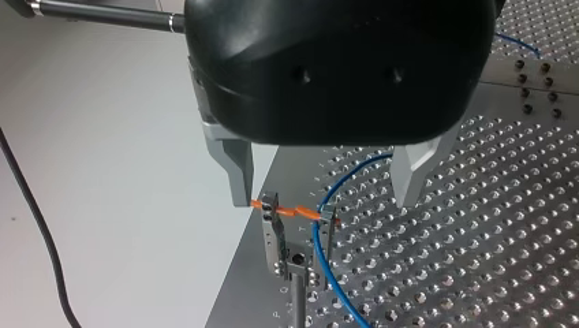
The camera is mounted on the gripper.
[request] Give me the range from the camera to the orange-tipped metal clip post @ (276, 231). Roughly is fine.
[reply] 19 centimetres.
[request] depth from camera for the surface at (555, 197)
Roughly is fine.
[reply] 38 centimetres.
[request] Determine whether the surface at (96, 157) is positioned at a distance of less than 300 centimetres from the camera. Reply YES or NO.
[reply] YES.
